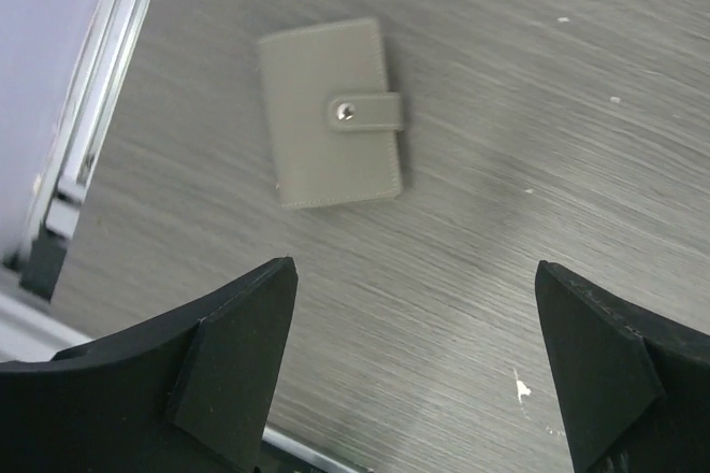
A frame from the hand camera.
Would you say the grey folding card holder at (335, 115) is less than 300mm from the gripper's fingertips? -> yep
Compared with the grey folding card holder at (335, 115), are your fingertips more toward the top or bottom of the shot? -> bottom
